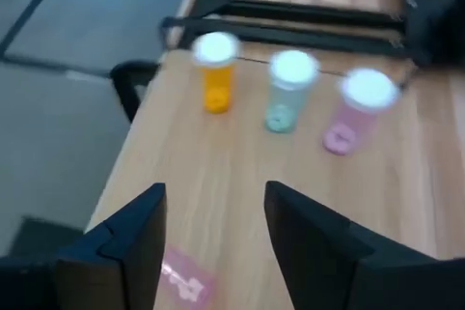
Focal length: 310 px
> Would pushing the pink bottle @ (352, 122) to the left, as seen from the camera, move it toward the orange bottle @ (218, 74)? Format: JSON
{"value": "yes"}
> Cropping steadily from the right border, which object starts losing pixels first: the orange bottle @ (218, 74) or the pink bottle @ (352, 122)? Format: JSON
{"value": "the pink bottle"}
